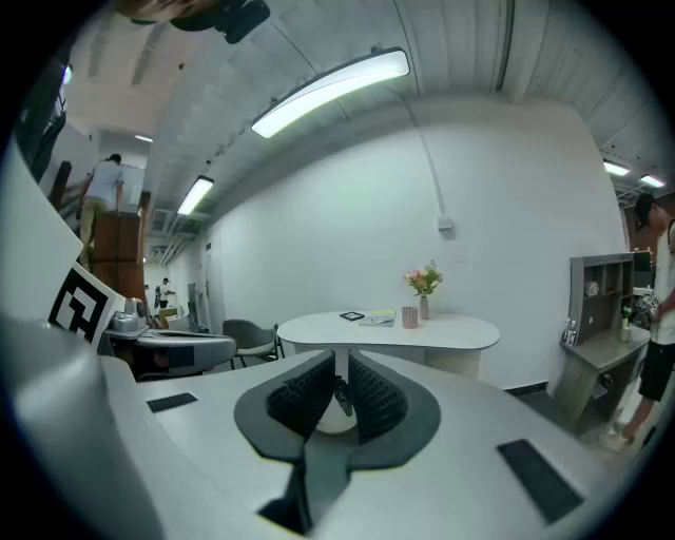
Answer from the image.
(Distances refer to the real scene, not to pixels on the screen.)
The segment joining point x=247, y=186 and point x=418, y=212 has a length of 2.37 metres.
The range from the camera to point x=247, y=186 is 2.05 metres.
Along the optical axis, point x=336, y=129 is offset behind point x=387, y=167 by 0.20 metres.
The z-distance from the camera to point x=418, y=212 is 1.07 metres.
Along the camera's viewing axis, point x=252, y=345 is 1.17 metres out.
